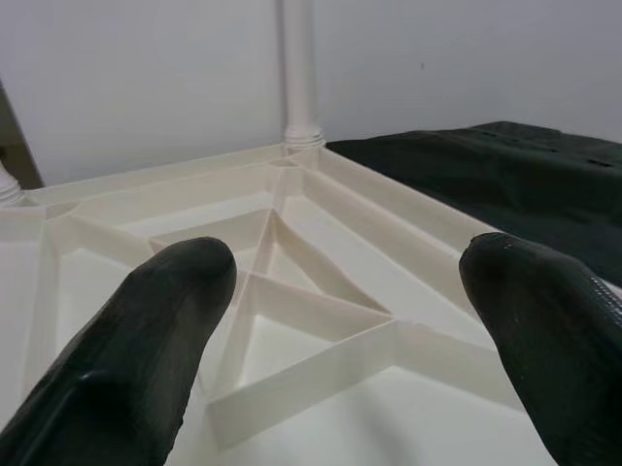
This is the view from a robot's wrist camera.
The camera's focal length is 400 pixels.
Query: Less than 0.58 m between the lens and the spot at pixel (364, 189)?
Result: yep
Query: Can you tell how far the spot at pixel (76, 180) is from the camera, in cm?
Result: 42.3 cm
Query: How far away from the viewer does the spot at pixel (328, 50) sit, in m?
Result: 0.476 m
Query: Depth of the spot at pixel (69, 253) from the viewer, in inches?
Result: 11.7 in
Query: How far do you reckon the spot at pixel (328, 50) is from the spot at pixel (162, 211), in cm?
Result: 28.0 cm
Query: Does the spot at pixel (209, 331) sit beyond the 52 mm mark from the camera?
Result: yep
